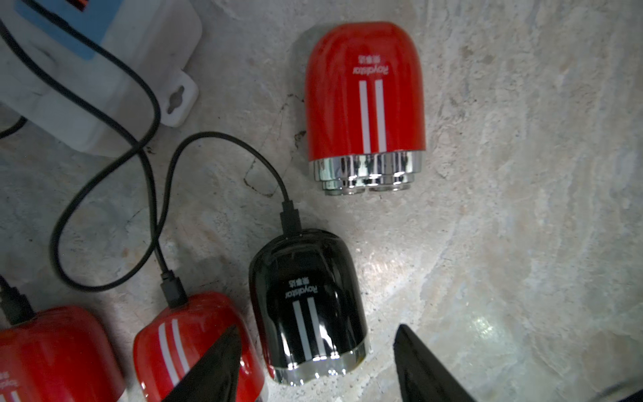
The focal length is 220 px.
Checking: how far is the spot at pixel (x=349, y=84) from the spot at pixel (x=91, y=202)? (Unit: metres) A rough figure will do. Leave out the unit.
0.15
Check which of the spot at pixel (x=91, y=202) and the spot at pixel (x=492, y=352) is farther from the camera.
spot at pixel (x=492, y=352)
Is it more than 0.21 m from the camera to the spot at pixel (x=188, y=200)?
No
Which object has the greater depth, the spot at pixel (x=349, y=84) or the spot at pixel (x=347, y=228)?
spot at pixel (x=347, y=228)
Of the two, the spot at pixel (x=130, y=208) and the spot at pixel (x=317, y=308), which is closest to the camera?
spot at pixel (x=317, y=308)
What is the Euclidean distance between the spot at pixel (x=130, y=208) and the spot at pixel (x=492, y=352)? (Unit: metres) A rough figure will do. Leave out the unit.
0.24
